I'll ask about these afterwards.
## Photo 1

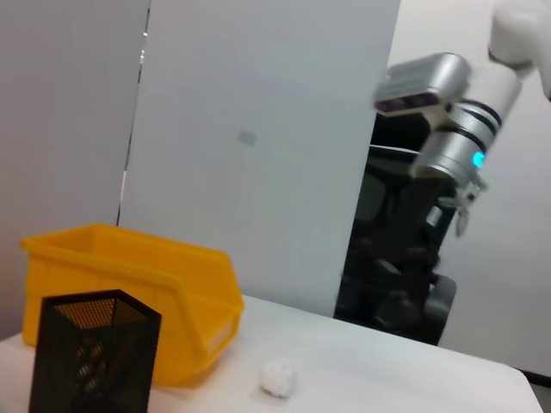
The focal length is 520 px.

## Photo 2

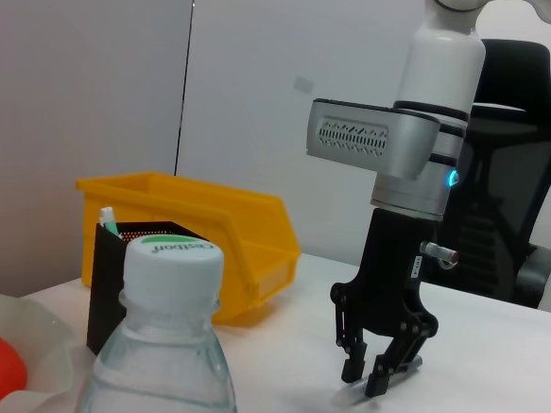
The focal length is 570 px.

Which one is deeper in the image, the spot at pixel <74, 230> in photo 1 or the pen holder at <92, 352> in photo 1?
The more distant is the spot at pixel <74, 230> in photo 1.
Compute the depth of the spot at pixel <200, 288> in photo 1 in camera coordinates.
I'd estimate 64.3 centimetres.
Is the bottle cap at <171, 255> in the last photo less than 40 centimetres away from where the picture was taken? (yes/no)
Yes.
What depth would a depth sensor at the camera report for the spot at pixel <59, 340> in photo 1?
Roughly 40.3 centimetres.
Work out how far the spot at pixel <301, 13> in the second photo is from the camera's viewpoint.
I'd estimate 86.9 centimetres.
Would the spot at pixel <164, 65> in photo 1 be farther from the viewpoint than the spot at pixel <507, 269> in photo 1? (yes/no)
No.
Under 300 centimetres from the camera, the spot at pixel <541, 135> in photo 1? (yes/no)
Yes.
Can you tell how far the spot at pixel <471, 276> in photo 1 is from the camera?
It's about 227.5 centimetres away.
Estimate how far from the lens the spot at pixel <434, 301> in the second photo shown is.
Roughly 75.4 centimetres.
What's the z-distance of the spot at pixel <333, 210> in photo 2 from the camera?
It's about 90.9 centimetres away.
